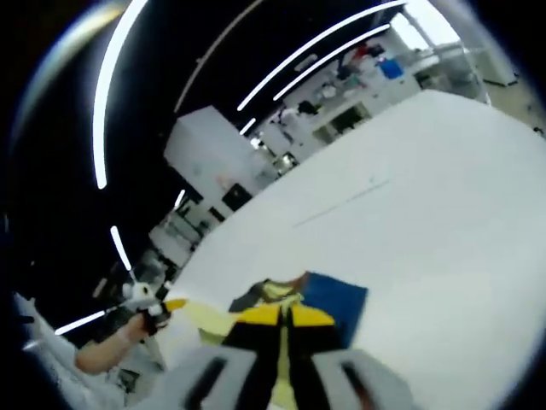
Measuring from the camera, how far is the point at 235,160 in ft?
9.323

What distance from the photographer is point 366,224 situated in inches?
12.11

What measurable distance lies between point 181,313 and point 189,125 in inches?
114.87

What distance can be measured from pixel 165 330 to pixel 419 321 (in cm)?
112.0

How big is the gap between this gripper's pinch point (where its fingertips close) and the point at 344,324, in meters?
0.120

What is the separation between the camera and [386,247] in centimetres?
23.8

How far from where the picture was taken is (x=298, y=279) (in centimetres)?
32.3

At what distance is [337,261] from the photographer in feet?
0.981

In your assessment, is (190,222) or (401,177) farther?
(190,222)

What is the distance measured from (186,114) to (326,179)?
315.3 cm

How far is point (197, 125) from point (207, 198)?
141.7 cm

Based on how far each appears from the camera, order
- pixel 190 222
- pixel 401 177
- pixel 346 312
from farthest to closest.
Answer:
pixel 190 222 → pixel 401 177 → pixel 346 312

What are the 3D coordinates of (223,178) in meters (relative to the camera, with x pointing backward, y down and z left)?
(-2.831, -0.711, 0.951)

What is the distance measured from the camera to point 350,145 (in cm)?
66.4

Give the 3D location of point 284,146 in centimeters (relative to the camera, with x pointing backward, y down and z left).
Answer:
(-229.3, -101.0, -5.0)

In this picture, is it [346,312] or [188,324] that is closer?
[346,312]

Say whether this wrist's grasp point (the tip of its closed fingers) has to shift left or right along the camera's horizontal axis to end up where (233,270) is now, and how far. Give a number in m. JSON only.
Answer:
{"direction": "left", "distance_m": 0.181}

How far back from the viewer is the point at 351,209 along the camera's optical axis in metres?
0.373

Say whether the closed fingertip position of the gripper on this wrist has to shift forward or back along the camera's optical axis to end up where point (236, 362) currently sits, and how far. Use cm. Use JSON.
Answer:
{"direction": "back", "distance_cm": 7.7}

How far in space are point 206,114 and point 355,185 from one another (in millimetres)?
3401

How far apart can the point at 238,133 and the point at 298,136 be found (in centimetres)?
150.4

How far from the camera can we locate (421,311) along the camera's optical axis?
13.1 centimetres

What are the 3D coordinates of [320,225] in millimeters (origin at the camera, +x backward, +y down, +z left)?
(-420, 13, -94)

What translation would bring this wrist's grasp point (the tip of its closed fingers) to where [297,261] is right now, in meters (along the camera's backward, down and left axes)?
(-0.256, 0.035, -0.025)

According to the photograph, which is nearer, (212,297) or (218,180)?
(212,297)

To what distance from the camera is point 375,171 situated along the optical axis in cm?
40.0

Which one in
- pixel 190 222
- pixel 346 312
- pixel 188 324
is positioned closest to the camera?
pixel 346 312
